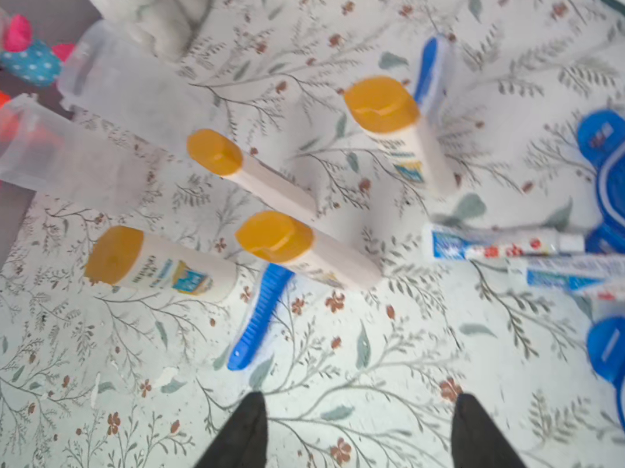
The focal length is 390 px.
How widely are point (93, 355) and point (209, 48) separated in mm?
369

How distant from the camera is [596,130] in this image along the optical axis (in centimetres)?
23.6

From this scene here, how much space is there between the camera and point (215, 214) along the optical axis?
0.427 m

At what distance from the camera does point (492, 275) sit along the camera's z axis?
0.259 m

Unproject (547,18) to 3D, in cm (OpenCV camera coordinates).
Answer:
(19.0, -16.2, 28.0)

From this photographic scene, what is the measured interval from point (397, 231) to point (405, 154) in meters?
0.086

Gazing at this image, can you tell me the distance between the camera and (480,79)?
299mm

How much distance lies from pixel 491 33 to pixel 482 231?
165 millimetres

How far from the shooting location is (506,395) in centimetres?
23.9

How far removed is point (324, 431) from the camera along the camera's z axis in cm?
29.9

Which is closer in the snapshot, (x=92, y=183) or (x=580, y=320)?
(x=580, y=320)

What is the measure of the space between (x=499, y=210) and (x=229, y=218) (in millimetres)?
262

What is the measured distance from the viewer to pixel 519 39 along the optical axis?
0.289 m

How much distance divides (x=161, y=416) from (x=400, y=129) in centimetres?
32.8

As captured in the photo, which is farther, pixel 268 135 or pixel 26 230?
pixel 26 230

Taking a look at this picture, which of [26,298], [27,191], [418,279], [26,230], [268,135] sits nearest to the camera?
[418,279]

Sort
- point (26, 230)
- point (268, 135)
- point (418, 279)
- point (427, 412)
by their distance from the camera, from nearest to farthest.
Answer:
point (427, 412), point (418, 279), point (268, 135), point (26, 230)

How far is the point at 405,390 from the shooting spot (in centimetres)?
27.4

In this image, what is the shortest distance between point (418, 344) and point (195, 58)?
0.459m

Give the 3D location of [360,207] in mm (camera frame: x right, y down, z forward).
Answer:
(43, -22, 332)

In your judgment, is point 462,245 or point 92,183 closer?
point 462,245

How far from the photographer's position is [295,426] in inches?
12.30

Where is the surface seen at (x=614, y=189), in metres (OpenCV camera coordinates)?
(0.194, -0.026, 0.227)
